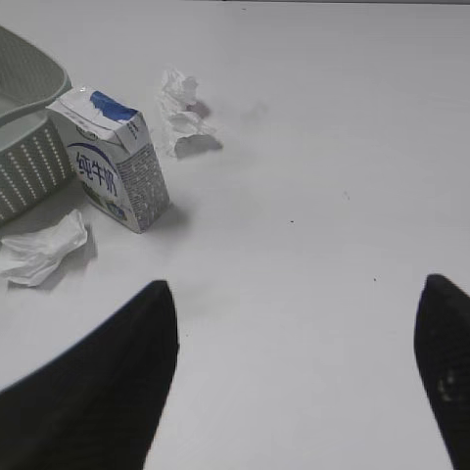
Question: Estimate the distance from the fingertips to the basket at (x=20, y=147).
Answer: approx. 35.5 cm

